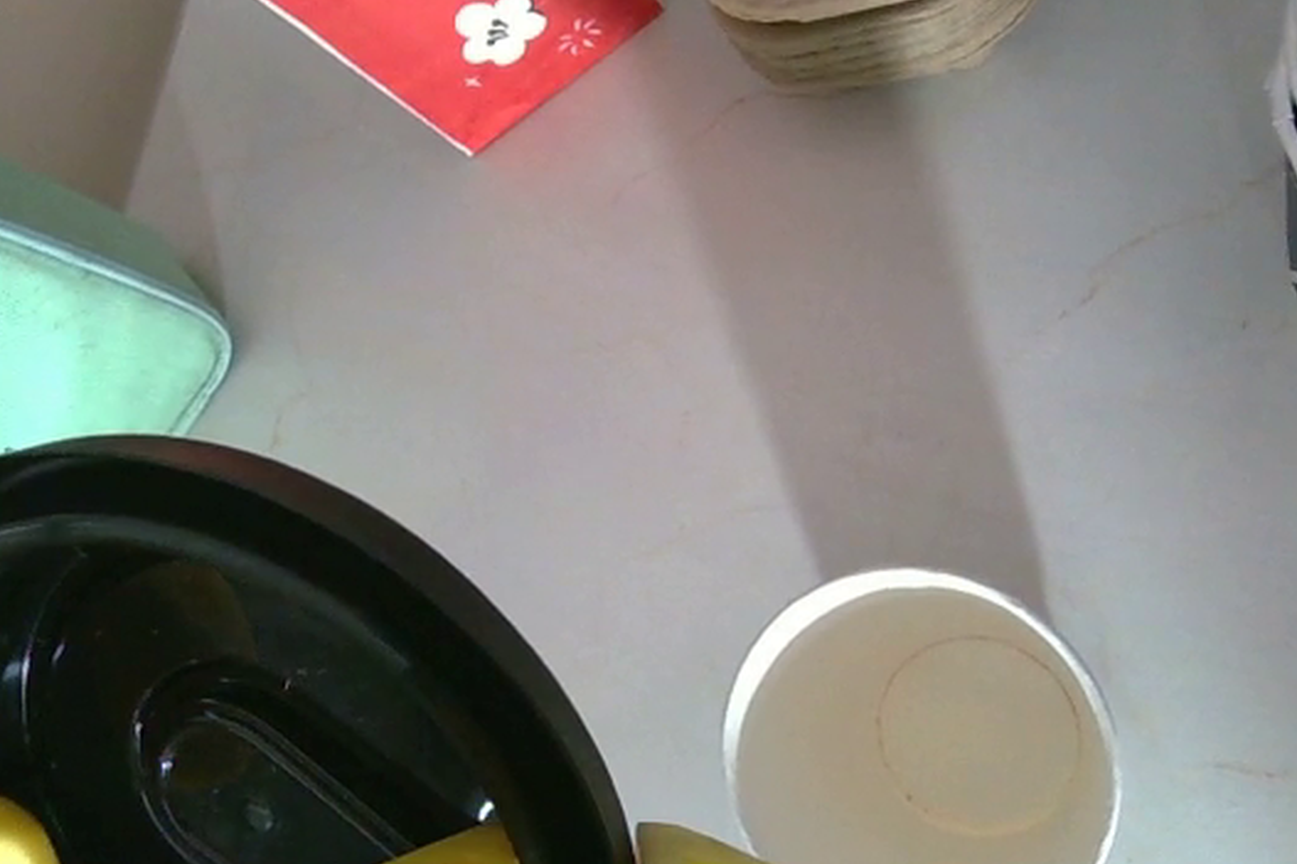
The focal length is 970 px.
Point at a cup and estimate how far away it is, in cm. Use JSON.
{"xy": [921, 742], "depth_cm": 31.4}
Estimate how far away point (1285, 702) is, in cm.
27.0
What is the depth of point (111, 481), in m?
0.079
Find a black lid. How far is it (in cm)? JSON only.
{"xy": [237, 688], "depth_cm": 10.6}
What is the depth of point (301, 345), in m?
0.503
